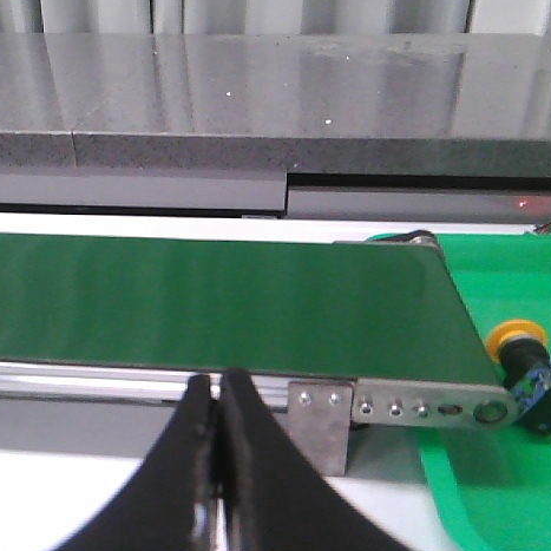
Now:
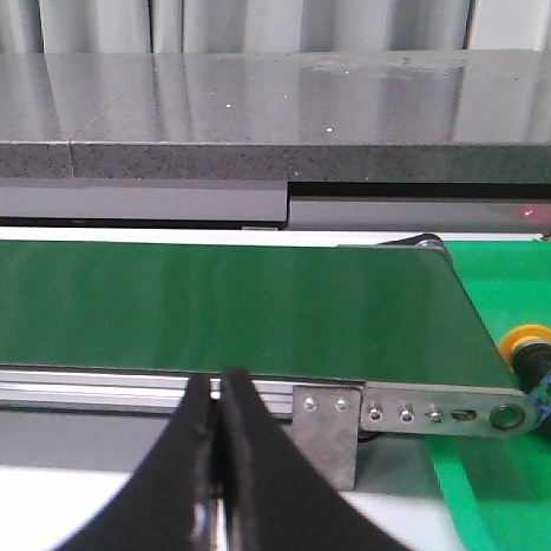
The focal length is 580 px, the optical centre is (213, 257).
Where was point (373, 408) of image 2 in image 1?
[364, 403]
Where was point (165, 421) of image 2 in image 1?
[166, 410]
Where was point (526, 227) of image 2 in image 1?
[521, 218]
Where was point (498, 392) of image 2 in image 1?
[482, 389]
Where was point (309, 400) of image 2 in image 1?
[304, 395]
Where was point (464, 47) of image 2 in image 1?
[465, 31]
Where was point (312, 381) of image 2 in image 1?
[306, 378]
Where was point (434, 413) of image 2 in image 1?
[422, 408]
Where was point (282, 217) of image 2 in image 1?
[281, 206]
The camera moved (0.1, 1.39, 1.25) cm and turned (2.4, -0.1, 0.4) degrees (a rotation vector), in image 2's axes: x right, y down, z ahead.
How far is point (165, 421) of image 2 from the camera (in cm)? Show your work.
Match in image 1: (166, 410)
Lens distortion: small
Corrected for the turn = (166, 410) rotated by (-2.4, 0.1, -0.4) degrees = (168, 437)
Shift in y = 437 − 421 = 16 px
Pixels from centre = 437 − 257 = 180 px
Depth = (focal length × move down − pixels from centre × move ahead) / shift = (580 × 1.39 − 180 × 1.25) / 16 = (806.2 − 225) / 16 = 581.2 / 16 = 36.3 cm
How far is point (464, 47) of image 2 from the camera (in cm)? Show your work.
Match in image 1: (465, 31)
Lens distortion: small
Corrected for the turn = (465, 31) rotated by (-2.4, 0.1, -0.4) degrees = (461, 57)
Shift in y = 57 − 47 = 10 px
Pixels from centre = 57 − 257 = -200 px
Depth = (focal length × move down − pixels from centre × move ahead) / shift = (580 × 1.39 − (-200) × 1.25) / 10 = (806.2 − (-250)) / 10 = 1056.2 / 10 = 105.6 cm
